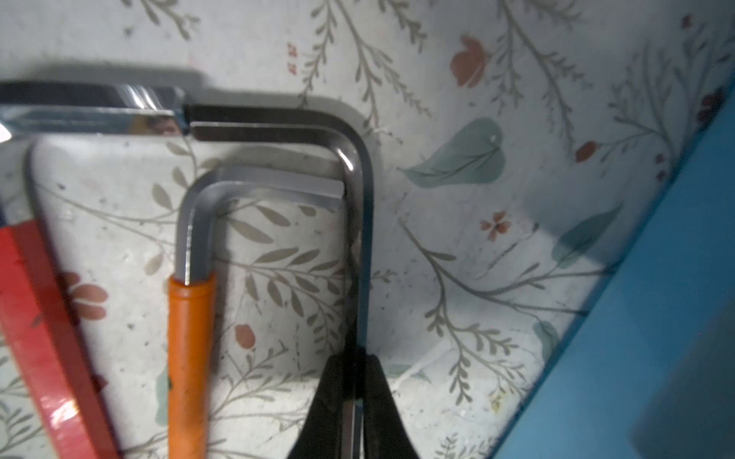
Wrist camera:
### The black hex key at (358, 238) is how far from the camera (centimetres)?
Maybe 7.8cm.

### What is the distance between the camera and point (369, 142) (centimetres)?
The depth is 7.5cm.

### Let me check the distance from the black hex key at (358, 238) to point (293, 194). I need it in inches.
It's about 0.9in.

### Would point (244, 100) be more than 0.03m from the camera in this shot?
yep

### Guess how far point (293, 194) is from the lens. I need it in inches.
I'd estimate 2.7in.

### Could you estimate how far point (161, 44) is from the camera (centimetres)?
About 6.1cm from the camera.

